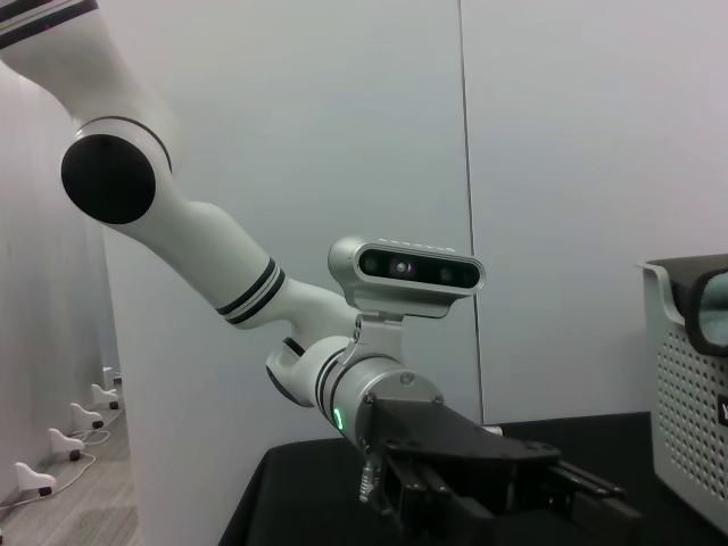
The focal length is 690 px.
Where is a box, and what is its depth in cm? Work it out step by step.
Location: (687, 375)
Opposite edges: (683, 258), (683, 499)
Size in pixels = 499 − 258 = 241 px
Actual size ≈ 20.5 cm
Depth = focal length × actual size / size in pixels = 690 × 20.5 / 241 = 58.7 cm
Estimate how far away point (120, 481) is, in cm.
205.4
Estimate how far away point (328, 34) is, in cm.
74.7
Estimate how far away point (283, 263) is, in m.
0.79
